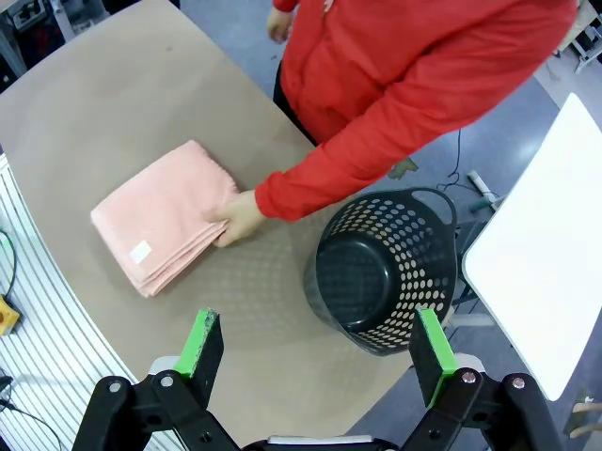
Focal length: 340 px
camera depth of the point at (316, 63) = 576 mm
camera depth of the point at (381, 85) = 510 mm
camera depth of the point at (486, 334) = 1769 mm
camera depth of the point at (95, 224) = 567 mm
camera depth of the point at (473, 328) = 1764 mm
camera depth of the point at (238, 299) = 638 mm
the point at (508, 145) distance from lens = 2138 mm
